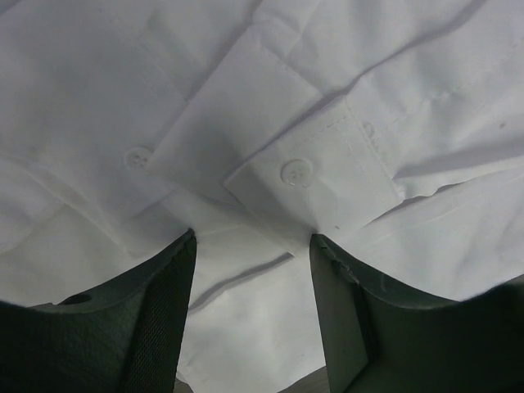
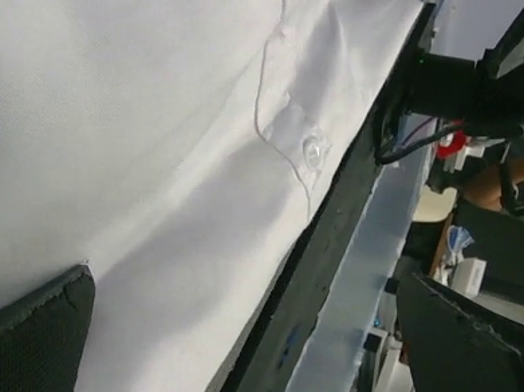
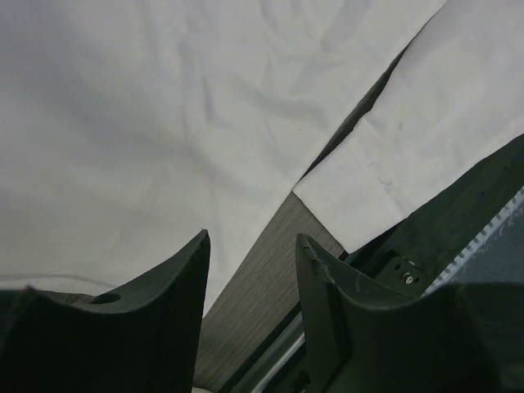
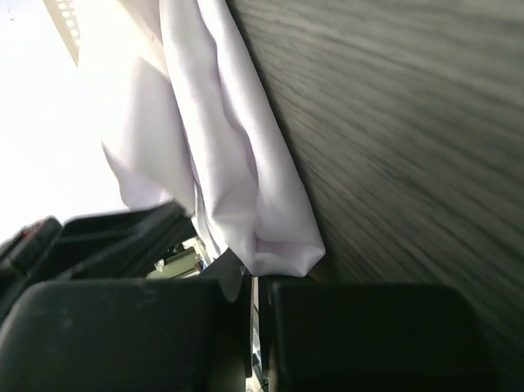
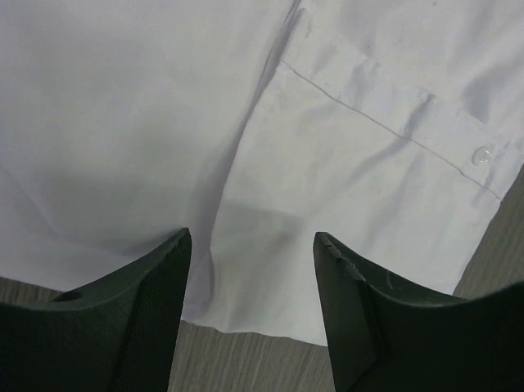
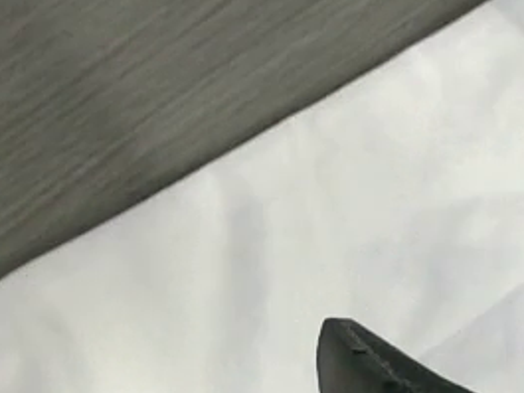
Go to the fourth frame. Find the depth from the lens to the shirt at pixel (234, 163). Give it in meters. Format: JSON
{"answer_m": 0.105}
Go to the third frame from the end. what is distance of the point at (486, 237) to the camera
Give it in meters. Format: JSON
{"answer_m": 0.042}
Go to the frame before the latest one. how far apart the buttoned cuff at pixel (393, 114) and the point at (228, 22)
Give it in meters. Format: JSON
{"answer_m": 0.095}
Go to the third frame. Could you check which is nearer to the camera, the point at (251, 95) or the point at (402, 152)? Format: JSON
{"answer": "point at (251, 95)"}
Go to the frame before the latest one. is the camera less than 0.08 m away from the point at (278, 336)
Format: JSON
{"answer": false}
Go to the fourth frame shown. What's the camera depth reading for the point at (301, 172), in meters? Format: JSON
{"answer_m": 0.089}
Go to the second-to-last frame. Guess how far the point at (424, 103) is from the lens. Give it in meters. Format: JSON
{"answer_m": 0.173}
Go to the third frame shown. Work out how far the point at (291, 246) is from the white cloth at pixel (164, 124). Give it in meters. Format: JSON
{"answer_m": 0.133}
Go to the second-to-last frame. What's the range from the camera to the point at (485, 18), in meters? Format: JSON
{"answer_m": 0.173}
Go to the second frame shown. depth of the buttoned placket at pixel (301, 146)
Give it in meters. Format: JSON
{"answer_m": 0.219}
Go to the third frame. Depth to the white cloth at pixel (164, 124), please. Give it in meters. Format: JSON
{"answer_m": 0.172}
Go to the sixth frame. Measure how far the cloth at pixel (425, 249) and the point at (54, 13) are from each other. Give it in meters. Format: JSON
{"answer_m": 0.143}
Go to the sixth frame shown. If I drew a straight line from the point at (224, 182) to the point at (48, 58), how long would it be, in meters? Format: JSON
{"answer_m": 0.069}
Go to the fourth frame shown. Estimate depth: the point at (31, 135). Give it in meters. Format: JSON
{"answer_m": 0.682}
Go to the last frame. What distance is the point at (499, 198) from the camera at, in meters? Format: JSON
{"answer_m": 0.266}
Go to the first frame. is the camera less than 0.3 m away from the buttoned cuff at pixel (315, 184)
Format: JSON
{"answer": true}
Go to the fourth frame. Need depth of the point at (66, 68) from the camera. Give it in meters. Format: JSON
{"answer_m": 0.644}
